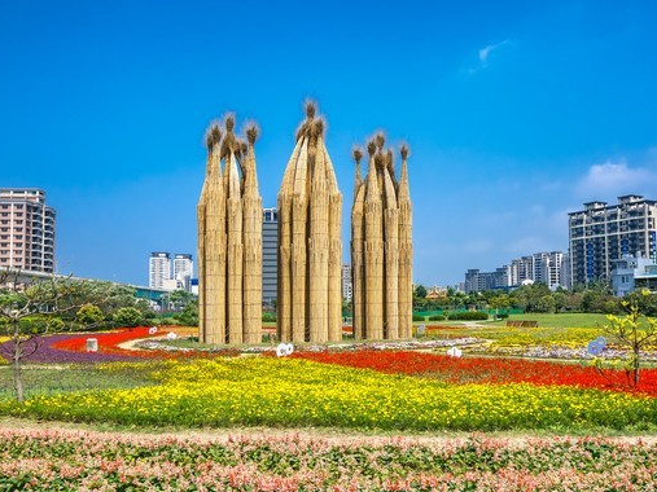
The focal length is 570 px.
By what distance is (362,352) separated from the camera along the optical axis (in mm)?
23409

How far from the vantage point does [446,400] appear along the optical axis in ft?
39.5

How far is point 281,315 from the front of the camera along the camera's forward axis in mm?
31563

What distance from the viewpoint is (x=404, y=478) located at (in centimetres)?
766

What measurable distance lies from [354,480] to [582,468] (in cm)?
330

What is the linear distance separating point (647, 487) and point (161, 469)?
21.2ft

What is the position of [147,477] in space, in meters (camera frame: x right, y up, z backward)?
(-2.44, -3.15, -7.87)

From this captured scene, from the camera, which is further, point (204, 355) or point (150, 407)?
point (204, 355)

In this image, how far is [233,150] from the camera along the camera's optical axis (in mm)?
31906

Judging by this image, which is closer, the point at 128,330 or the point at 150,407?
the point at 150,407

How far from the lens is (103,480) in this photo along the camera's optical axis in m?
7.80

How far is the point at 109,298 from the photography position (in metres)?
62.8

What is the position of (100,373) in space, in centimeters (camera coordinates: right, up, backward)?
(-804, -458, -2100)

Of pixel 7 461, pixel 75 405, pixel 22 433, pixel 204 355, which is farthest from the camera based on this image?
pixel 204 355

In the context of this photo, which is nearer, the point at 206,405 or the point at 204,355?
the point at 206,405

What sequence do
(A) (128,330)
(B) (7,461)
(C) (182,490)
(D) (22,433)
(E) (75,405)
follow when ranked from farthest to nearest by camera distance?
(A) (128,330), (E) (75,405), (D) (22,433), (B) (7,461), (C) (182,490)

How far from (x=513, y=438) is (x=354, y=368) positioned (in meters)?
9.51

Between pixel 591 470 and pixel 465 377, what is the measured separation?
31.0ft

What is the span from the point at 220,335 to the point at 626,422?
23.6 meters

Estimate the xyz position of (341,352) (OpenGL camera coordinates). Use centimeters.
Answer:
(58, -454, -2406)

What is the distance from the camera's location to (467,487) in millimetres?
6980

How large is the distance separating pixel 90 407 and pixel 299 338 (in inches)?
742

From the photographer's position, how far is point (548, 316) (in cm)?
6342
